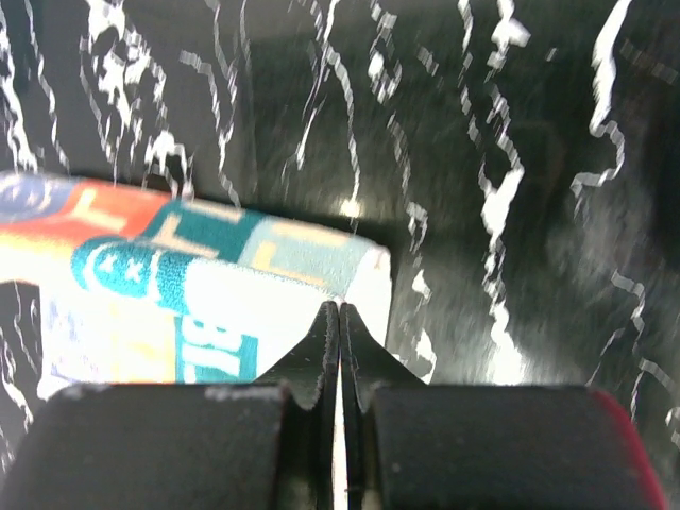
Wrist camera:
how far away is the surface at (247,214) from the camera in this shot
Answer: 218mm
Can you see whether the surface at (218,109) or the surface at (56,133) is farther from the camera?
Answer: the surface at (56,133)
If I'm looking through this camera, how far away is the surface at (436,190)?
Answer: 194mm
The surface at (184,332) vs the surface at (65,341): is the first one nearer the camera? Answer yes or no.
Answer: yes
Report the depth value at the surface at (77,78).
Answer: 258mm
